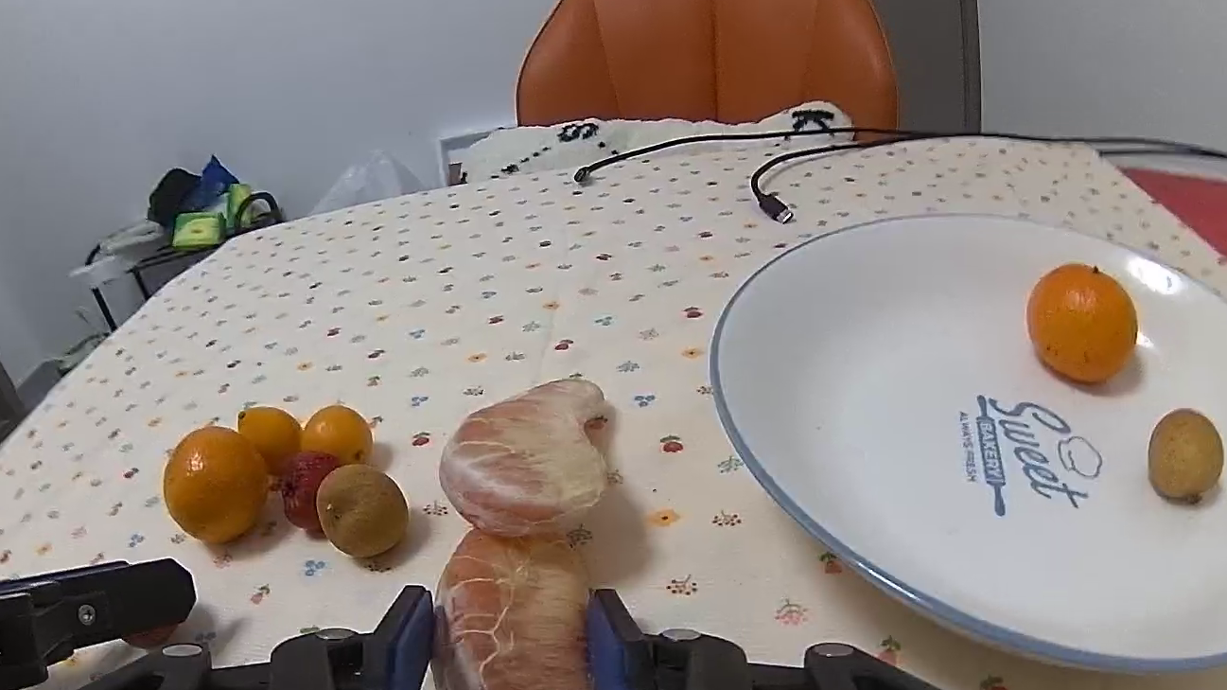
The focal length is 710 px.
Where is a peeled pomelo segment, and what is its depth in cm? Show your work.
Location: (522, 469)
Endpoints: (441, 461), (602, 455)
Apparent span = sqrt((602 - 441)^2 + (461 - 455)^2) = 161 px
True span ≈ 3.6 cm
Distance = focal length * true span / apparent span = 710 * 3.6 / 161 = 15.9 cm
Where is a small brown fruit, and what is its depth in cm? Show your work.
Location: (364, 512)
Endpoints: (336, 469), (385, 550)
Apparent span = sqrt((385 - 336)^2 + (550 - 469)^2) = 95 px
True span ≈ 2.8 cm
Distance = focal length * true span / apparent span = 710 * 2.8 / 95 = 20.9 cm
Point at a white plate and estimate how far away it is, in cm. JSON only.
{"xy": [869, 359], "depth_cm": 21.6}
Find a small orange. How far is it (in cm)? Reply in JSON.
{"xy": [212, 478], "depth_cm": 21.1}
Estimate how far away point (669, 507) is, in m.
0.200
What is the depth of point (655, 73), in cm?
79.5
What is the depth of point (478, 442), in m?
0.158
